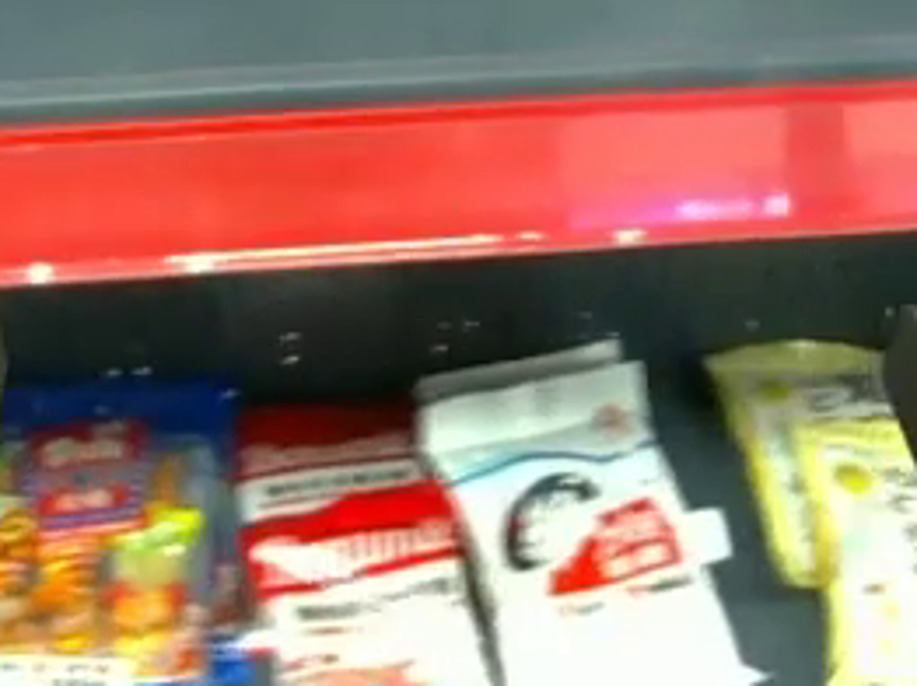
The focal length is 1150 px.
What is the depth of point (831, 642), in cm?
65.6
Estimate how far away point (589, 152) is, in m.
0.30
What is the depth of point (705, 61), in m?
0.31
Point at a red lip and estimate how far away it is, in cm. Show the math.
Location: (369, 183)
Edge pixels: (379, 109), (388, 259)
Size in pixels = sqrt((388 - 379)^2 + (259 - 109)^2) = 150 px
Physical size: about 3.9 cm
Depth = focal length * physical size / size in pixels = 1150 * 3.9 / 150 = 29.9 cm
